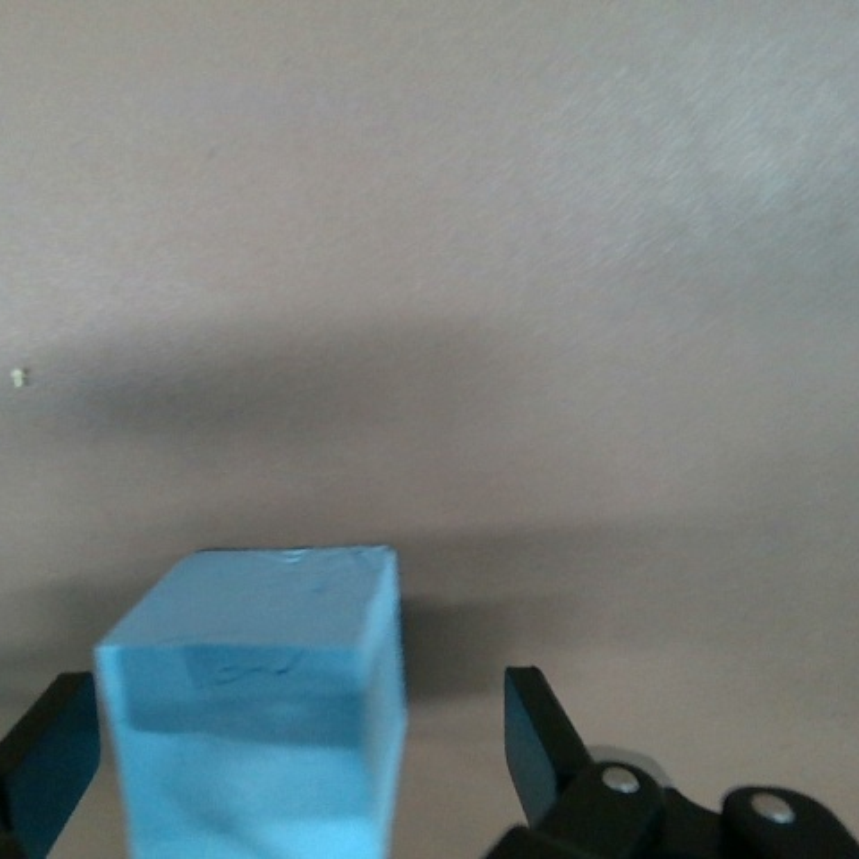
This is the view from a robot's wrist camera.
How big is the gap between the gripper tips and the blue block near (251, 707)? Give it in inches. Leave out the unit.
1.1
